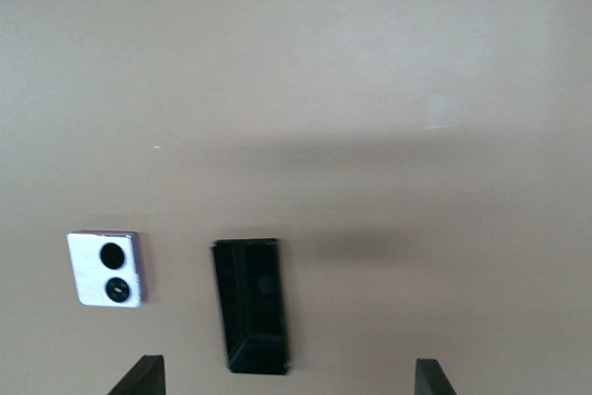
[request] If the gripper slid straight sideways into the long slim black phone @ (251,304), which side of the long slim black phone @ (251,304), as the camera sees it, would take the hit, left or right?
[reply] right
[request] To shift the view from the lilac-white phone @ (106,268) toward the long slim black phone @ (251,304), should the camera pan left or right?
[reply] right
